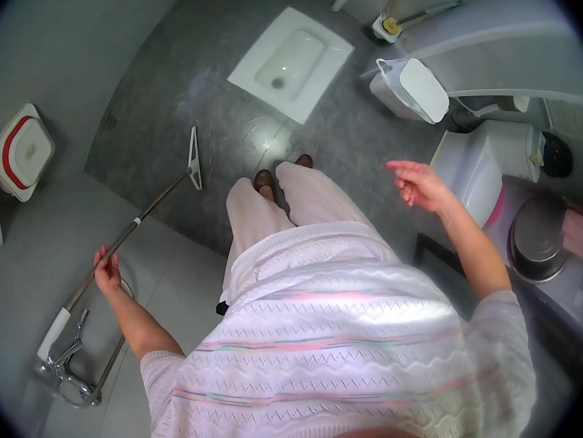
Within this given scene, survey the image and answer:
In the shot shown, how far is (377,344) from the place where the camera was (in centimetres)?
14.7

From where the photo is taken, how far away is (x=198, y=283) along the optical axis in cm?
78.1

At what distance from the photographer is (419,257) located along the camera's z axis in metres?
1.382

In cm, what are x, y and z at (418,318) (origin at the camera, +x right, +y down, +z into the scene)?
(11.4, 8.8, 16.2)

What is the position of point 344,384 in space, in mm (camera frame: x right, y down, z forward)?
(40, 123, 130)

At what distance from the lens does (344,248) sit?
1.097 feet

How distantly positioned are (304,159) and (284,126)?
0.633 feet

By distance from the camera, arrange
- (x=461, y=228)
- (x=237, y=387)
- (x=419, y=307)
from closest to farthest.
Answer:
1. (x=237, y=387)
2. (x=419, y=307)
3. (x=461, y=228)

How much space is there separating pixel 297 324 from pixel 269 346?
1.20 inches

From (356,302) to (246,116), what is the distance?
1031 mm

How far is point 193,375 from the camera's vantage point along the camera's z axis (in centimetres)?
15.5

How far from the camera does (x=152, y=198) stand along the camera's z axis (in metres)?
1.043

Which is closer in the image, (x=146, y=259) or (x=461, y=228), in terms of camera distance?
(x=461, y=228)

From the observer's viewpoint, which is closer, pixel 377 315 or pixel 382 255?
pixel 377 315

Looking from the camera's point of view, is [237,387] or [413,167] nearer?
[237,387]

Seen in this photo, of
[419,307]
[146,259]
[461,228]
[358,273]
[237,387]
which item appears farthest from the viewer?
[146,259]

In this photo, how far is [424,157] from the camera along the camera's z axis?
1137 millimetres

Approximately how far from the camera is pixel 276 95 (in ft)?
3.334

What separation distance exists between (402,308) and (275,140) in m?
1.031

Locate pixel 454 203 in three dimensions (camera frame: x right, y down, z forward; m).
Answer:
(0.278, -0.024, 0.307)

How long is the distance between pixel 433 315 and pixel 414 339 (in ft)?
0.110

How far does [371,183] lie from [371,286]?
1104mm

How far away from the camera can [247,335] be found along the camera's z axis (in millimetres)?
180
